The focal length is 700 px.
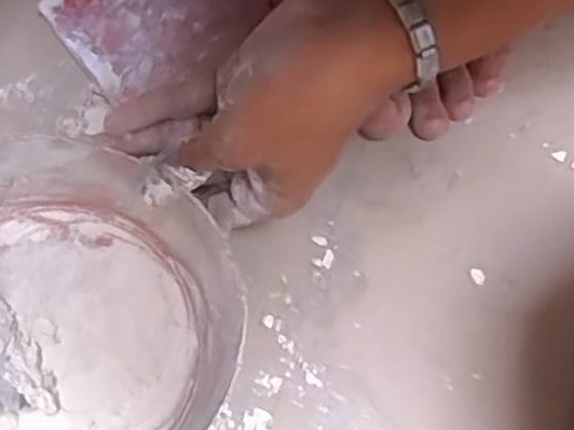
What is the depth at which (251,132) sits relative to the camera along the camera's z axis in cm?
29.7

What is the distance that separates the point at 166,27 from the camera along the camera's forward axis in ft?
1.452

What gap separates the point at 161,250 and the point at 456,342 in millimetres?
167

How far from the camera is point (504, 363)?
39.6 centimetres

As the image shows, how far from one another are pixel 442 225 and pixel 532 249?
50 mm

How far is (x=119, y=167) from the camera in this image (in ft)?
1.173

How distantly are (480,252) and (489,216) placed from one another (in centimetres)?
2.4

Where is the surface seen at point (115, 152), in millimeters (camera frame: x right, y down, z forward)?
(-86, -32, 347)

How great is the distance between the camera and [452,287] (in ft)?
1.346

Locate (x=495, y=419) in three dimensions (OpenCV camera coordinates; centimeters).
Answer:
(10.6, 10.7, 38.4)

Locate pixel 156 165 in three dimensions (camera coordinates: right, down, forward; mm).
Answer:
(-62, -24, 330)

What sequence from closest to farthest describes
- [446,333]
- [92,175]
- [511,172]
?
[92,175]
[446,333]
[511,172]

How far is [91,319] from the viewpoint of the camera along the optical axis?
36.9 centimetres

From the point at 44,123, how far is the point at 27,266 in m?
0.093

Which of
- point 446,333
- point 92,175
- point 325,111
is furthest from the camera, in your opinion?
point 446,333

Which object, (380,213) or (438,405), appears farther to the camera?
(380,213)

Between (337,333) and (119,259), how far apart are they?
0.414 ft

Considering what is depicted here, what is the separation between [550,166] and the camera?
0.448m

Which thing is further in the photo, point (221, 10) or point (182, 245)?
point (221, 10)

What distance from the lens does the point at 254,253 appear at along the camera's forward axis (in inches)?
15.72

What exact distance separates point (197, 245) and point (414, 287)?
126 millimetres

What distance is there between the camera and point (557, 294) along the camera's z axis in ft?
1.363
